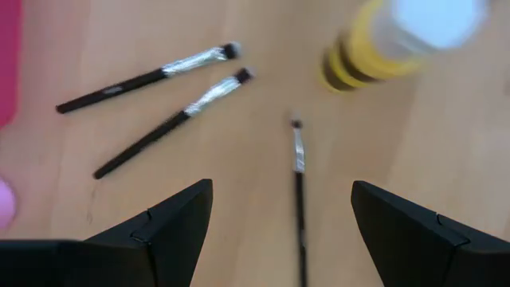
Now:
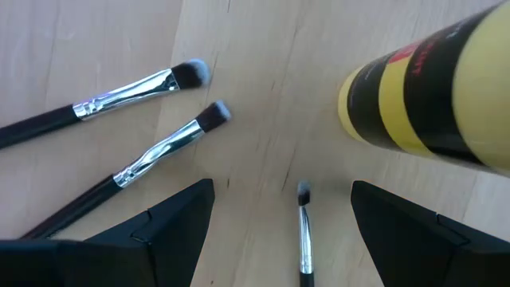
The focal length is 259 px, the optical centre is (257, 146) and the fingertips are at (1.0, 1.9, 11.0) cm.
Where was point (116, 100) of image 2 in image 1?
[187, 64]
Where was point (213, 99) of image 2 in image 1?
[243, 66]
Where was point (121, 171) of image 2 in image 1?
[189, 106]
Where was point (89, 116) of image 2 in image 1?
[171, 74]
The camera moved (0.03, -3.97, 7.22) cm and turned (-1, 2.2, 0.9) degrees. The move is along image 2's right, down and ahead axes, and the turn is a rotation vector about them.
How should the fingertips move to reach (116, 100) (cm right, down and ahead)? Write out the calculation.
Match in image 1: (187, 64)
Lens distortion: small
With the camera's turn undone = (187, 64) rotated by (1, -2.2, -0.9) degrees = (174, 59)
Parallax in x = 174 - 116 = 58 px
Pixels from centre = 174 - 257 = -83 px
Depth = (focal length * move right - pixels from centre * move ahead) / parallax = (259 * 0.03 - (-83) * 7.22) / 58 = (7.77 - (-599.26)) / 58 = 607.03 / 58 = 10.5 cm
Right of the camera = (x - centre x) * depth / focal length = (116 - 257) * 10.5 / 259 = -5.7 cm
Down from the camera = (y - centre y) * depth / focal length = (100 - 146) * 10.5 / 259 = -1.9 cm
Offset = (right, down, depth) - fingertips = (-5.7, -1.9, 10.5) - (1.0, 1.9, 11.0) = (-6.7, -3.8, -0.5) cm
Is that point where the fingertips would close? no
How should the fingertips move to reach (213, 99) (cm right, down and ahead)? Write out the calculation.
Match in image 1: (243, 66)
Lens distortion: small
With the camera's turn undone = (243, 66) rotated by (1, -2.2, -0.9) degrees = (232, 61)
Parallax in y = 61 - 99 = -38 px
Pixels from centre = 61 - 146 = -85 px
Depth = (focal length * move down - pixels from centre * move ahead) / parallax = (259 * (-3.97) - (-85) * 7.22) / (-38) = (-1028.23 - (-613.7)) / (-38) = -414.53 / (-38) = 10.9 cm
Right of the camera = (x - centre x) * depth / focal length = (213 - 257) * 10.9 / 259 = -1.9 cm
Down from the camera = (y - centre y) * depth / focal length = (99 - 146) * 10.9 / 259 = -2.0 cm
Offset = (right, down, depth) - fingertips = (-1.9, -2.0, 10.9) - (1.0, 1.9, 11.0) = (-2.9, -3.9, -0.1) cm
Is that point where the fingertips would close? no
